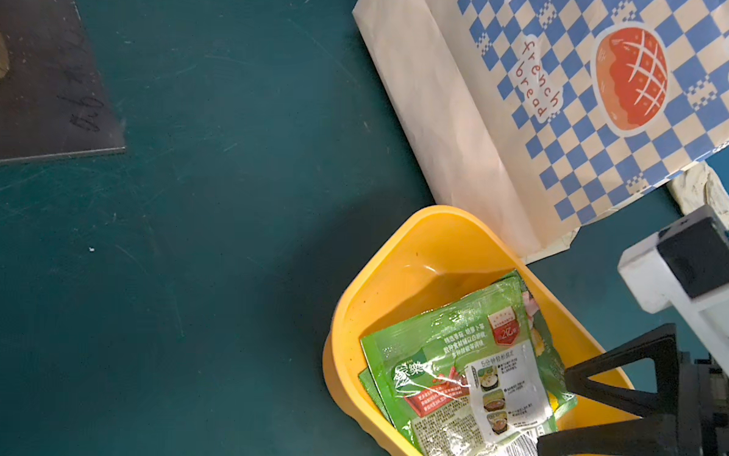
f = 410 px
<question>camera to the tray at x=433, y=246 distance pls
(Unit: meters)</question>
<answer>About 0.322 m.</answer>
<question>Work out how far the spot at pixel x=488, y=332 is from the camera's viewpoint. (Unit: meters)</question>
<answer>About 0.295 m.</answer>
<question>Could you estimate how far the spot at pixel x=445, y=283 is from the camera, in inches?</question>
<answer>About 13.3 in.</answer>
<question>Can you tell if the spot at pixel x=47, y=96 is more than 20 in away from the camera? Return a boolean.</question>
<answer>False</answer>
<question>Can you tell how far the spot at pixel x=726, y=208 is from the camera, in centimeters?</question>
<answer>About 56.9 cm.</answer>
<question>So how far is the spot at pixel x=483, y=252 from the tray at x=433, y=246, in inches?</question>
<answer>About 1.6 in.</answer>
